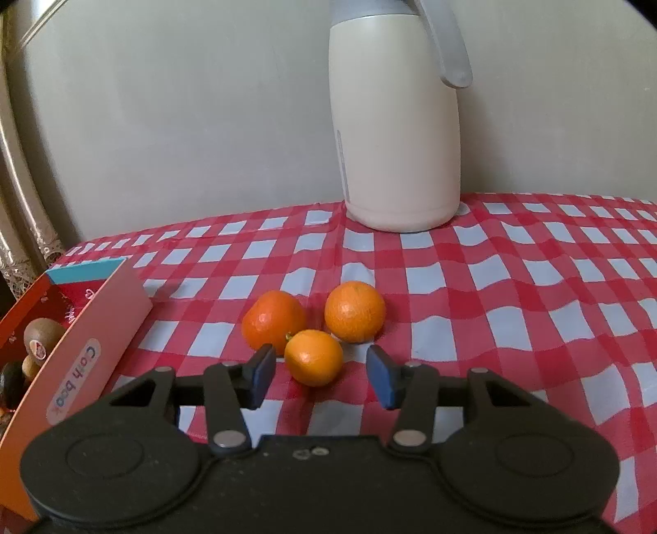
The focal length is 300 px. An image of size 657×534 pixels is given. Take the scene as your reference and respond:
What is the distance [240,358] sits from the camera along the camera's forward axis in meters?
0.200

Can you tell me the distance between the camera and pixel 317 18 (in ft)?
0.921

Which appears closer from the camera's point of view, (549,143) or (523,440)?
(523,440)

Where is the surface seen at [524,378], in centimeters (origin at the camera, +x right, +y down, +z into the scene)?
(11.9, 5.8, 14.2)

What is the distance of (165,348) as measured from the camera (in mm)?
218

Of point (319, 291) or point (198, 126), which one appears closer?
point (319, 291)

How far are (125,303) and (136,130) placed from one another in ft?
1.141

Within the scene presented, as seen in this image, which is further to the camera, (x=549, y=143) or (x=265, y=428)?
(x=549, y=143)

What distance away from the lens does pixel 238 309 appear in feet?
0.798

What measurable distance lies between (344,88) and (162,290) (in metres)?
0.265

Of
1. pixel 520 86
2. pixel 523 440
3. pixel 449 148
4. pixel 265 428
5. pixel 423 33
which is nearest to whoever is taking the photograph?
pixel 523 440

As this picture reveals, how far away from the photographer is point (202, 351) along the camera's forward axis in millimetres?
210

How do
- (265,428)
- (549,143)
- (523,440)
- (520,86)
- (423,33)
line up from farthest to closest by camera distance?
1. (549,143)
2. (520,86)
3. (423,33)
4. (265,428)
5. (523,440)

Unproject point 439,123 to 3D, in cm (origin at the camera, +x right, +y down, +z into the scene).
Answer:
(10.6, -13.8, 23.2)

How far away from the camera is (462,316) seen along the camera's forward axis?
0.192 metres

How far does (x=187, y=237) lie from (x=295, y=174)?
0.173m

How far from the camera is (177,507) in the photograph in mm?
36

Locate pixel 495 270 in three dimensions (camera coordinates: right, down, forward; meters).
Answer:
(0.140, -0.006, 0.216)

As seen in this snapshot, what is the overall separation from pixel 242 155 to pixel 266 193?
0.223ft

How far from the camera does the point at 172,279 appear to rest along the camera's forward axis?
0.984ft

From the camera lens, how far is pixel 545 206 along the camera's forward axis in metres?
0.297

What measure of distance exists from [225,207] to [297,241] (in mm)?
212

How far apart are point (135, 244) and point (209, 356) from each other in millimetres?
308
